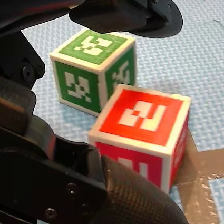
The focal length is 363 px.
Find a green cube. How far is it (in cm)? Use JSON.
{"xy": [94, 68], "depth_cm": 16.6}
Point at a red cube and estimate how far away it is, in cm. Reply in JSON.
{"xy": [141, 129], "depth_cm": 13.3}
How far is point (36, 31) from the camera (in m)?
0.28
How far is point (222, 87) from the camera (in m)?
0.21
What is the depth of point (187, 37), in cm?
24.9
